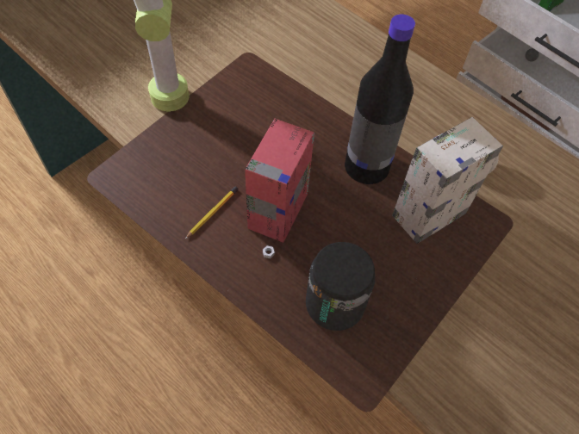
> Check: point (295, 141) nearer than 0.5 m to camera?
No.
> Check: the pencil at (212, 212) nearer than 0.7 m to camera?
No.
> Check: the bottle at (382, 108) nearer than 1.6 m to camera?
Yes.
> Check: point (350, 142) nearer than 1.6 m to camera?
Yes.
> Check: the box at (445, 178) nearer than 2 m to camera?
Yes.
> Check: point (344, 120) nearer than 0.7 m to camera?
No.
